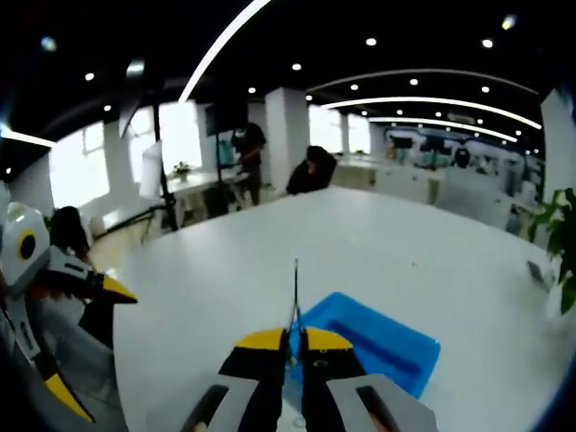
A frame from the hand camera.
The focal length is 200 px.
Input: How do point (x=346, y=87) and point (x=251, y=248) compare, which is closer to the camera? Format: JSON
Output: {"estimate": "point (x=251, y=248)"}
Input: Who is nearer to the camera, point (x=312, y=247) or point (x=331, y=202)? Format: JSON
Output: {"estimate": "point (x=312, y=247)"}
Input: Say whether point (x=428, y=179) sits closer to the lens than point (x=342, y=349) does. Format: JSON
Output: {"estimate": false}
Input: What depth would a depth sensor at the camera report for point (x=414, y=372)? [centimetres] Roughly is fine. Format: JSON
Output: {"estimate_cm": 15}
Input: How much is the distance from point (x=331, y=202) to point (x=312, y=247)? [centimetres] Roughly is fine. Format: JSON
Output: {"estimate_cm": 41}
